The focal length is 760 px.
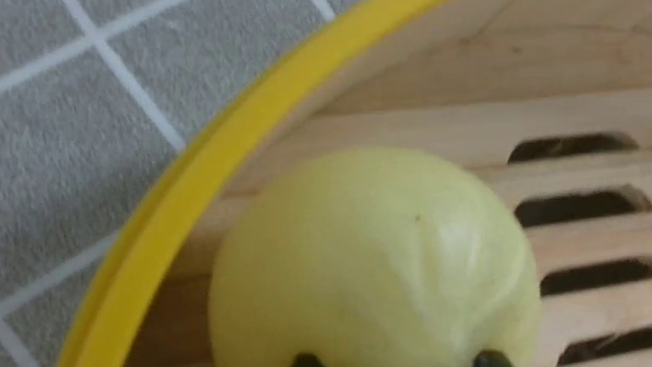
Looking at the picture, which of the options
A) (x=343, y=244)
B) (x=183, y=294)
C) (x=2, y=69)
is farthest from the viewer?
(x=2, y=69)

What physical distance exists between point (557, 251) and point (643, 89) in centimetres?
4.1

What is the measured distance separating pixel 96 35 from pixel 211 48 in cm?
2.3

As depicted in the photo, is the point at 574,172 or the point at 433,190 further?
the point at 574,172

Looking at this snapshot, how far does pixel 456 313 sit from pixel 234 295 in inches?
1.28

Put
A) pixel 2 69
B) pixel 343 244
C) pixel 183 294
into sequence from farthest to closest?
pixel 2 69
pixel 183 294
pixel 343 244

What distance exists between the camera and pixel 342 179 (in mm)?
112

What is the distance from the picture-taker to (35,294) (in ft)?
0.469

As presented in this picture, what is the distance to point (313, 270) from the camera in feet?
0.343

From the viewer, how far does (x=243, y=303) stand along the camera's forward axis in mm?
110

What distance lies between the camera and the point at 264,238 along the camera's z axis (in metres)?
0.111

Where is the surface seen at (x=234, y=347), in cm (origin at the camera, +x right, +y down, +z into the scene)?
(-1.3, 2.4, 11.1)

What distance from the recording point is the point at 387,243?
10.4cm

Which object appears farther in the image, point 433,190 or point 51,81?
point 51,81

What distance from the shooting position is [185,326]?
0.127 meters

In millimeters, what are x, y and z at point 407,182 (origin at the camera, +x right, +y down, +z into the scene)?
(12, 0, 112)

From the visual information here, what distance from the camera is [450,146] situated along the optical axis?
0.146 m

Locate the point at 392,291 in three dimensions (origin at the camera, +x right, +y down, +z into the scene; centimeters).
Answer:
(0.9, 1.5, 10.1)

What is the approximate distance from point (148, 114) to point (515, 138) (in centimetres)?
7.4

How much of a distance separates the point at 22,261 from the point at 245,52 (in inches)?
2.44

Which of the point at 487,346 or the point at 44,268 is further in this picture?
the point at 44,268

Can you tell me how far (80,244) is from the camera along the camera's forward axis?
0.484ft

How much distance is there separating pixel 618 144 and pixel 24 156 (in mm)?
119
